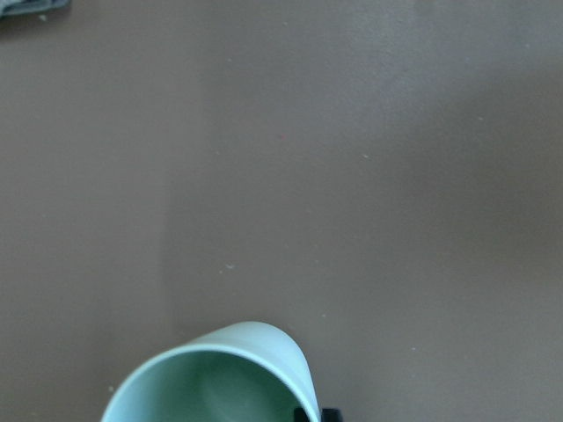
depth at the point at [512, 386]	20.6 cm
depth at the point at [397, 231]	21.4 cm
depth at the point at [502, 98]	20.8 cm
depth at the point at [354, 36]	21.7 cm
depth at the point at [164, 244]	22.8 cm
